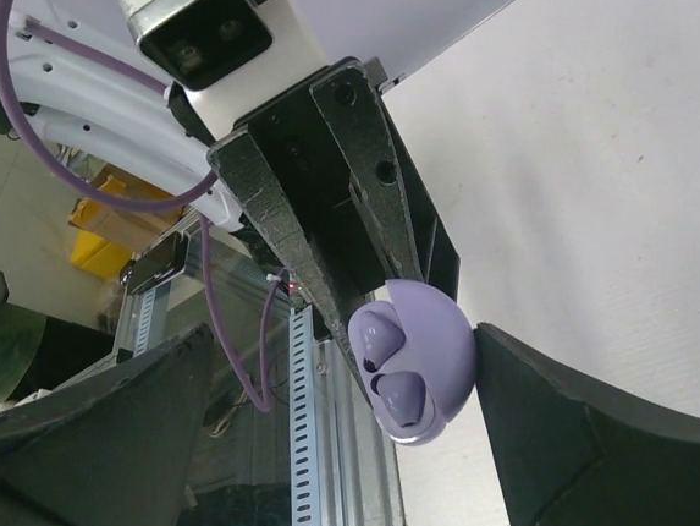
Point (10,198) vs point (164,361): how much deeper into the scene is the first? Tell me briefly. -> About 89.1 inches.
how about point (367,121), is it farther than 3.4 inches from the camera
Return a boolean. -> true
Where along the depth axis is point (321,147), counting from the camera? Tell me briefly. -> The camera is 7.8 inches from point (321,147).
Point (644,40) farther than point (533,498) by? Tell me briefly. -> The gap is 13.0 inches.
Give me the range from the camera to point (4,378). Tell me briefly. -> Around 68.1 inches.
How far is point (10,198) to point (533,498)? Tell me briefly. -> 113.8 inches or so.
Tell me the distance between point (4,378) and point (321,147). Tell me briefly. -> Straight line: 80.5 inches.
